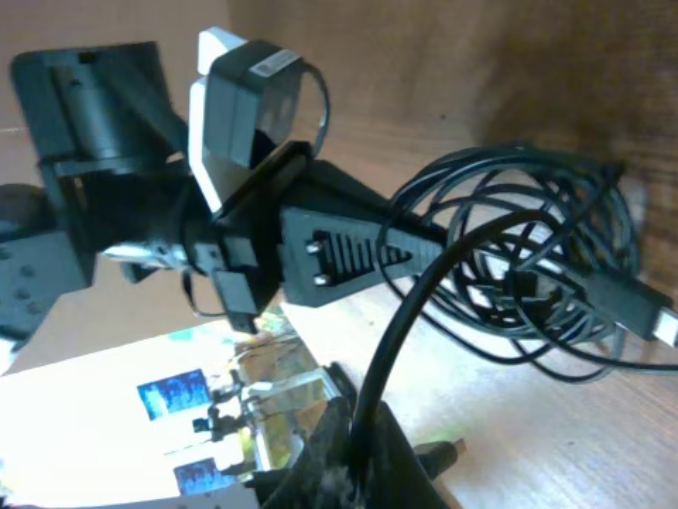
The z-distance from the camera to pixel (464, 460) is 14 in.
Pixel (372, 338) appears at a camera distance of 19 in.
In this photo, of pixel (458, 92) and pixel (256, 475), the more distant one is pixel (256, 475).
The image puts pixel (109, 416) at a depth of 97 in.
